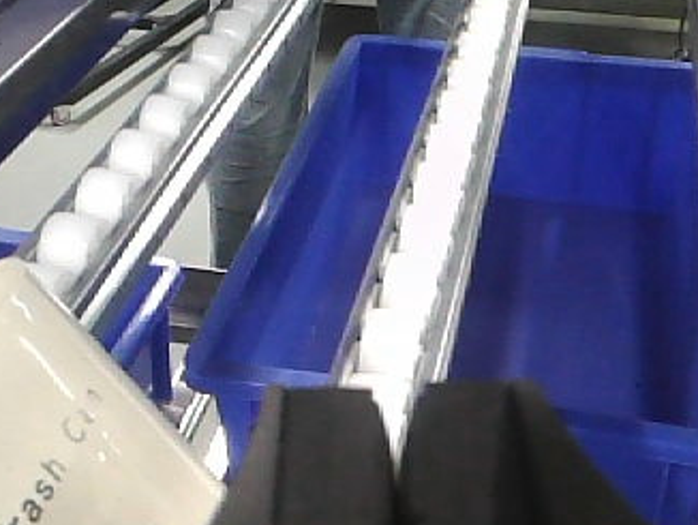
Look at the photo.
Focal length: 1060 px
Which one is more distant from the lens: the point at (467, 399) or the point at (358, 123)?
the point at (358, 123)
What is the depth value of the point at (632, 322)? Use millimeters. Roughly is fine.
about 885 mm
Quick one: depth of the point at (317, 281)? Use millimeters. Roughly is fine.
about 905 mm
